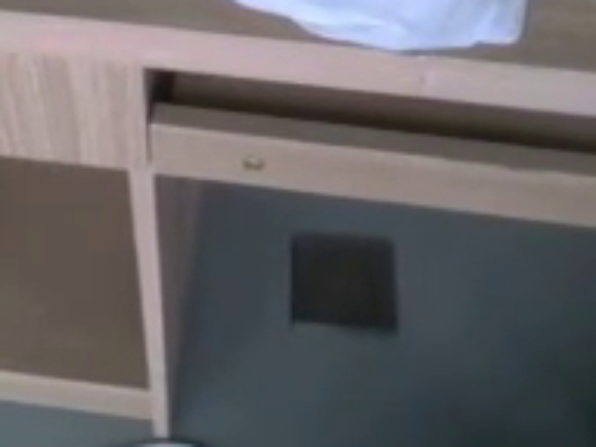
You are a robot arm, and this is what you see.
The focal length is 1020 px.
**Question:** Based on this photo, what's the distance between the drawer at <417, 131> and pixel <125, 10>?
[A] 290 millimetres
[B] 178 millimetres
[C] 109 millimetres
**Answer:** B

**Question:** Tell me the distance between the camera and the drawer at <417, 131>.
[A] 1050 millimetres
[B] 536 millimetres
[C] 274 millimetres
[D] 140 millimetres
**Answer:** B

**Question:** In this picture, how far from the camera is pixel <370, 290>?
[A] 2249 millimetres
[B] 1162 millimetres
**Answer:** B

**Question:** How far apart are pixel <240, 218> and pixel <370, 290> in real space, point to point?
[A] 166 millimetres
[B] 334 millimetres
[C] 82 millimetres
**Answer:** A

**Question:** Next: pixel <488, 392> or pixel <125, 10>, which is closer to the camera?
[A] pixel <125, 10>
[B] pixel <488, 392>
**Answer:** A

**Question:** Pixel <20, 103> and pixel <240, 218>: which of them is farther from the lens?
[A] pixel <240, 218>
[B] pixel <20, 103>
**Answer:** A

